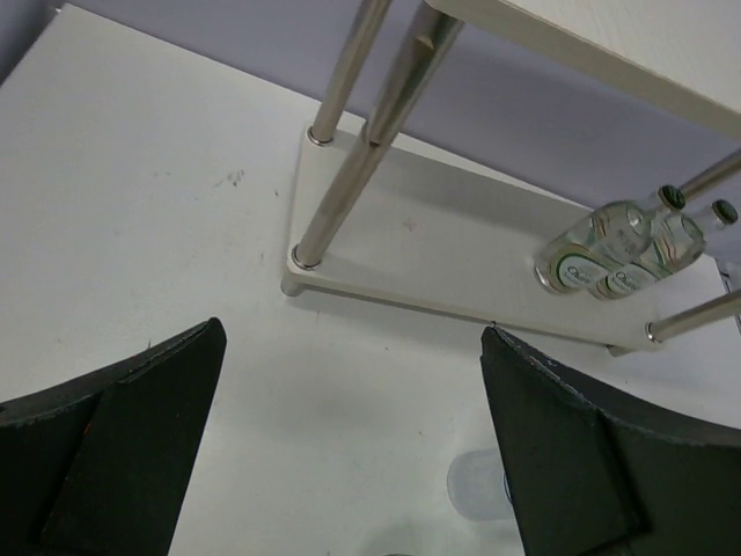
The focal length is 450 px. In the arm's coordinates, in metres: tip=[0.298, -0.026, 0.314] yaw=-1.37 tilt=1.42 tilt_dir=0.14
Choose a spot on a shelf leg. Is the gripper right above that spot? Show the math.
Shelf leg: pixel (431, 35)
Spot straight below the gripper: (229, 461)
Offset right in the picture ≈ 0.032 m
Offset up in the picture ≈ 0.162 m
Picture right, in the arm's axes = (cos(yaw), sin(yaw)) = (cos(-1.37), sin(-1.37)) = (0.199, -0.980)
Picture up, in the arm's axes = (-sin(yaw), cos(yaw)) = (0.980, 0.199)
Move = offset right × picture right + offset up × picture up = 0.032 × (0.199, -0.980) + 0.162 × (0.980, 0.199) = (0.165, 0.001) m
Goal = tip + move = (0.298, -0.026) + (0.165, 0.001) = (0.463, -0.025) m
Distance to move = √(0.165² + 0.001²) = 0.165 m
Lined up (within 0.02 m)? 0.165 ≥ 0.02, so no
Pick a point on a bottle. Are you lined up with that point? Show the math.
Bottle: pixel (606, 240)
Spot straight below the gripper: (229, 461)
Offset right in the picture ≈ 0.316 m
Offset up in the picture ≈ 0.207 m
Picture right, in the arm's axes = (cos(yaw), sin(yaw)) = (cos(-1.37), sin(-1.37)) = (0.199, -0.980)
Picture up, in the arm's axes = (-sin(yaw), cos(yaw)) = (0.980, 0.199)
Move = offset right × picture right + offset up × picture up = 0.316 × (0.199, -0.980) + 0.207 × (0.980, 0.199) = (0.266, -0.268) m
Goal = tip + move = (0.298, -0.026) + (0.266, -0.268) = (0.564, -0.294) m
Distance to move = √(0.266² + (-0.268)²) = 0.378 m
Lined up (within 0.02 m)? 0.378 ≥ 0.02, so no
